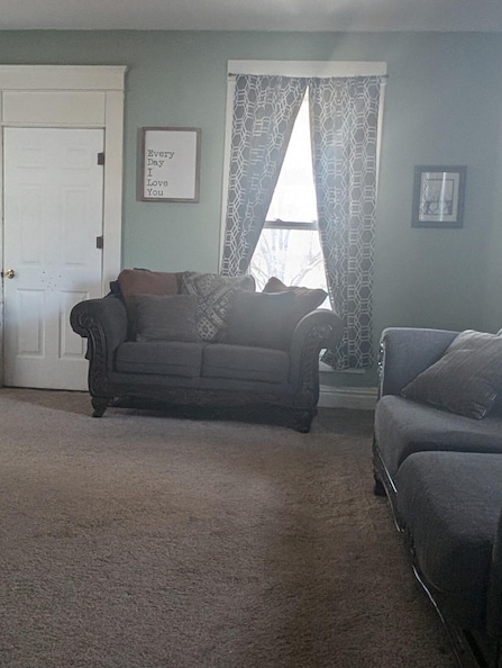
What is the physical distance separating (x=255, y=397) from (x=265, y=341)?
1.40 feet

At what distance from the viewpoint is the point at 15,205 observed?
474 centimetres

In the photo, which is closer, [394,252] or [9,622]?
[9,622]

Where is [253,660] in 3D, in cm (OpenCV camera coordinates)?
(1, 76, 142)

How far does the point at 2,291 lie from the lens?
15.7ft

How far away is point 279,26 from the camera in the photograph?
444 cm

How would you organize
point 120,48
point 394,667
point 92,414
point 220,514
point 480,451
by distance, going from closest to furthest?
point 394,667 → point 480,451 → point 220,514 → point 92,414 → point 120,48

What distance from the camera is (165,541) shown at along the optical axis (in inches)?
80.6

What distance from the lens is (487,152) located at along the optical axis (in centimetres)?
442

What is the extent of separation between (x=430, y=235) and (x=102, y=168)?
8.05 ft

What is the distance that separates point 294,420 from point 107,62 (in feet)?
9.74

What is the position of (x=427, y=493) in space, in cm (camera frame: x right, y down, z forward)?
(40, 36, 139)

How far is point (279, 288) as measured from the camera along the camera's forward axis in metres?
4.26

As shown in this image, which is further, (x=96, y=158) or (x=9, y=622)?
(x=96, y=158)

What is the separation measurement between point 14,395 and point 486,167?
12.3 feet

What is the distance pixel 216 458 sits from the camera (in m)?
3.07

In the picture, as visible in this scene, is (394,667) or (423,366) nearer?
(394,667)

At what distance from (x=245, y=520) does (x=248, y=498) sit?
232 mm

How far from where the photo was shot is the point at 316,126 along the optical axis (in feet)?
14.7

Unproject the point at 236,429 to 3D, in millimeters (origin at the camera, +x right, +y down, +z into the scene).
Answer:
(-87, 572, 3712)

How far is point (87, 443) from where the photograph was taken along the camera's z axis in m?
3.24

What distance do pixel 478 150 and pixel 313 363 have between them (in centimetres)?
207

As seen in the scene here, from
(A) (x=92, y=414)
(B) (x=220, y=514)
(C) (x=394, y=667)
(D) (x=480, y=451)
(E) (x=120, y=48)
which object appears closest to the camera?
(C) (x=394, y=667)
